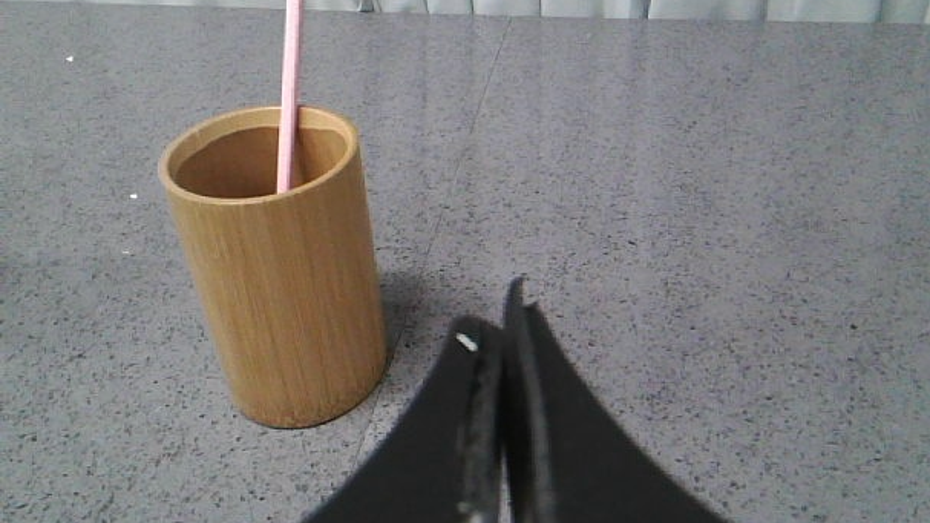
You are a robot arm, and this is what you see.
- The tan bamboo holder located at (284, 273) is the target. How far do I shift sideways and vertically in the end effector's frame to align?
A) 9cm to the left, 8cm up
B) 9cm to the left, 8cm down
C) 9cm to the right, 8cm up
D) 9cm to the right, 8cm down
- B
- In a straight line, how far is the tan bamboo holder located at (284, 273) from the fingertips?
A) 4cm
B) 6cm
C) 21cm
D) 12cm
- C
